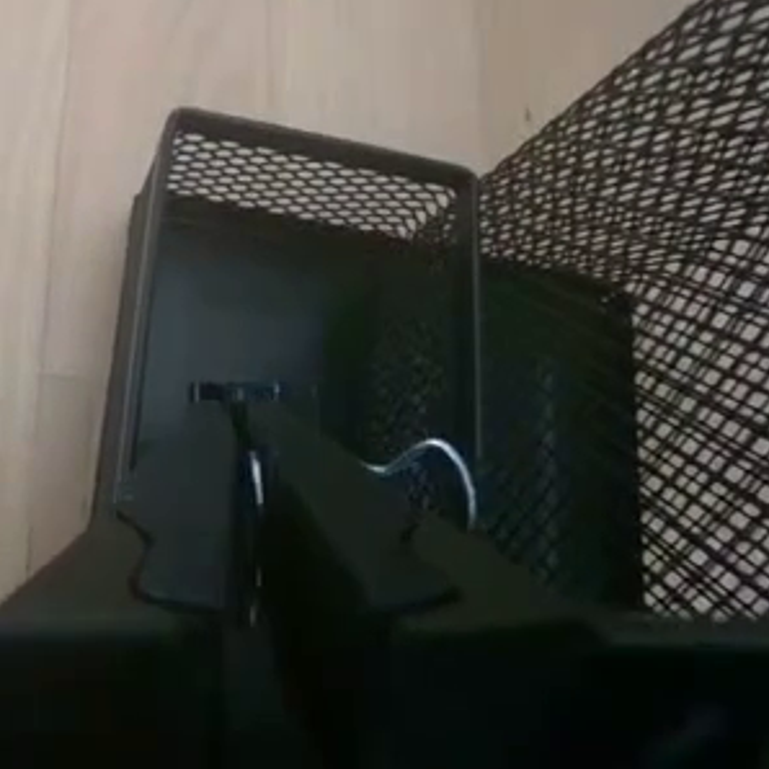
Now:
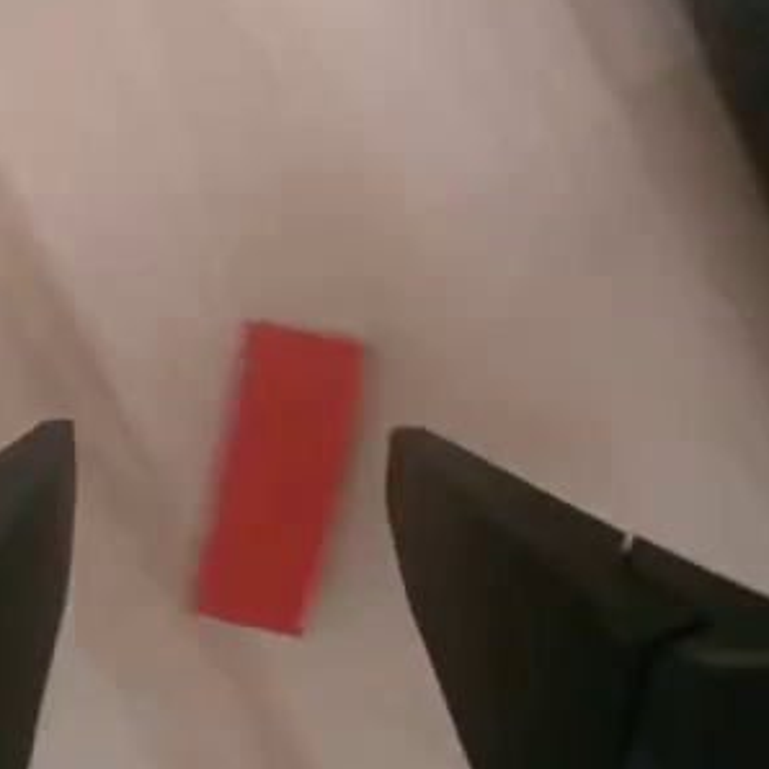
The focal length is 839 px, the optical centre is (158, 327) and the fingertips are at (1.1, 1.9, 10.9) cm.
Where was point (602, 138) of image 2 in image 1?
[6, 402]
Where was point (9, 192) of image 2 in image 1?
out of view
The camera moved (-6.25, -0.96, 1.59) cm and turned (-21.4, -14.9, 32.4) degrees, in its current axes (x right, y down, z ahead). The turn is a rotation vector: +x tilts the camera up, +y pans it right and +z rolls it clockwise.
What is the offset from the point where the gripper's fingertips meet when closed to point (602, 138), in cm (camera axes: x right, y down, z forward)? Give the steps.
Match in image 1: (6, 402)
Lens distortion: small
Corrected for the turn = (6, 402) rotated by (21.4, 14.9, -32.4) degrees = (192, 109)
Disparity in x = 192 - 602 = -410 px
Pixels from centre = 192 - 158 = 34 px
Depth = (focal length * move right - pixels from centre * move ahead) / disparity = (839 * (-6.25) - 34 * 1.59) / (-410) = (-5243.75 - 54.06) / (-410) = -5297.81 / (-410) = 12.9 cm
Right of the camera = (x - centre x) * depth / focal length = (602 - 158) * 12.9 / 839 = 6.8 cm
Down from the camera = (y - centre y) * depth / focal length = (138 - 327) * 12.9 / 839 = -2.9 cm
Offset = (right, down, depth) - fingertips = (6.8, -2.9, 12.9) - (1.1, 1.9, 10.9) = (5.7, -4.8, 2.0) cm
Between the fingers? no
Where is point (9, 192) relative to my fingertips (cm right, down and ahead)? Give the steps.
Match in image 1: out of view, so can't triangulate
Depth by eye ≈ 14.0 cm
Right of the camera = (x - centre x) * depth / focal length = (9 - 158) * 14.0 / 839 = -2.5 cm
Down from the camera = (y - centre y) * depth / focal length = (192 - 327) * 14.0 / 839 = -2.3 cm
Offset = (right, down, depth) - fingertips = (-2.5, -2.3, 14.0) - (1.1, 1.9, 10.9) = (-3.6, -4.2, 3.1) cm
Between the fingers? no
